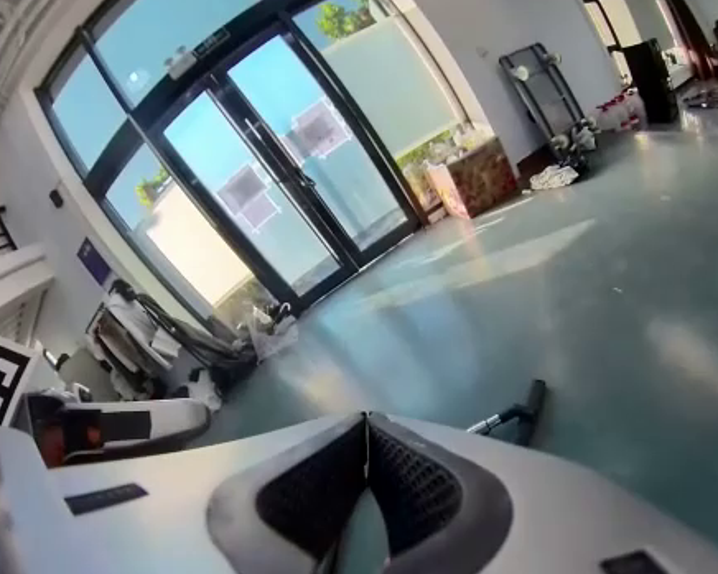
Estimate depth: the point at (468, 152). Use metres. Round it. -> That's 1.8 m.
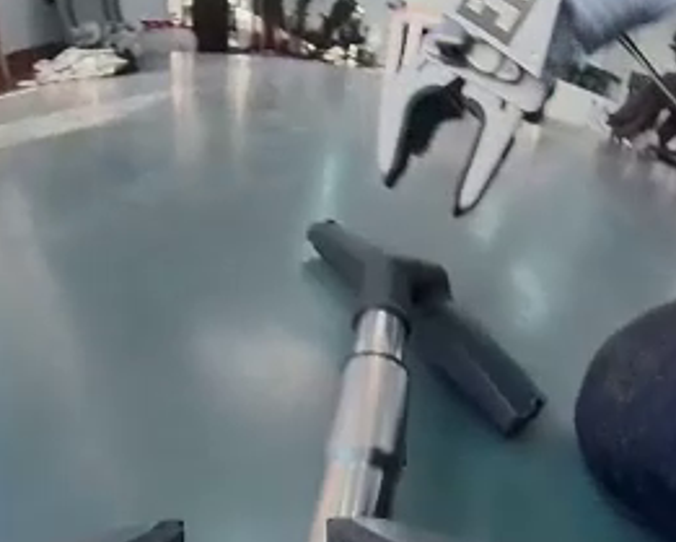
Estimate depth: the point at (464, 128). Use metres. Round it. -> That's 1.2 m.
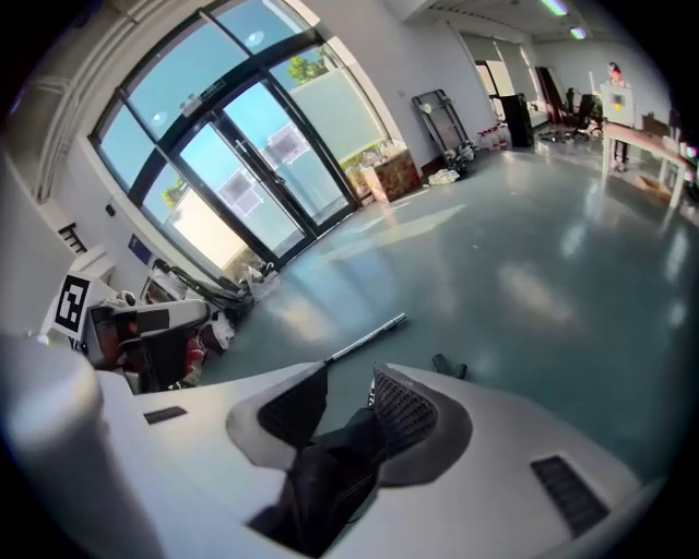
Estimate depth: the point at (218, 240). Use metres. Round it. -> That's 2.1 m.
